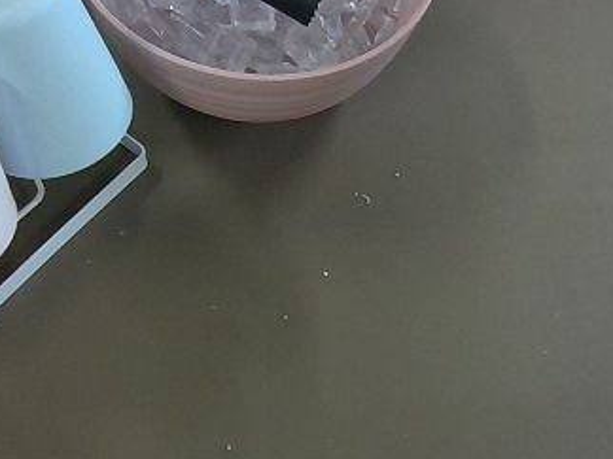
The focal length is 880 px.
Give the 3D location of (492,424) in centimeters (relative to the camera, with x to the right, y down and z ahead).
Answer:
(10.0, 10.5, 46.3)

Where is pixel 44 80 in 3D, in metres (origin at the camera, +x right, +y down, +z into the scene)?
(-0.108, -0.062, 0.376)

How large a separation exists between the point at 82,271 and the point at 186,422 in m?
0.103

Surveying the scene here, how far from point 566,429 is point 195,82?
0.878ft

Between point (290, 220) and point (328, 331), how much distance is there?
0.072 meters

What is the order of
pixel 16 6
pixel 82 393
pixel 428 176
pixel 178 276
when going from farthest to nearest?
pixel 428 176, pixel 178 276, pixel 82 393, pixel 16 6

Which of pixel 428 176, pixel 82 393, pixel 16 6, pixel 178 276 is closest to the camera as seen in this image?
pixel 16 6

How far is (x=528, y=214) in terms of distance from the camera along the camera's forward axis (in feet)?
1.724

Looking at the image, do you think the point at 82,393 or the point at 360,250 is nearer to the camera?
the point at 82,393

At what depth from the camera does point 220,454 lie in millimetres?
444

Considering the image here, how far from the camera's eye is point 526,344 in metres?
0.486

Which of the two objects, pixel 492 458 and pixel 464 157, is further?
pixel 464 157

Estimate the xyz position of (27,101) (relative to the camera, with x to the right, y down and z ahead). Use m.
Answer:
(-0.117, -0.053, 0.380)

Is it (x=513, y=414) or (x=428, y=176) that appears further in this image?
(x=428, y=176)

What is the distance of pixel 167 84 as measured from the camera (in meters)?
0.470

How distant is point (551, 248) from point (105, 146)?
263mm

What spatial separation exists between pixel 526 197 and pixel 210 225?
0.626ft

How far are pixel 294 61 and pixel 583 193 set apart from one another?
193mm

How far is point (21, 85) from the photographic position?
374 millimetres

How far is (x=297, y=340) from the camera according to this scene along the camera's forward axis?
18.73 inches

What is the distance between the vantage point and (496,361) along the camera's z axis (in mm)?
480

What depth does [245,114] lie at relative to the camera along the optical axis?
48.3cm

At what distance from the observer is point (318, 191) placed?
0.520m
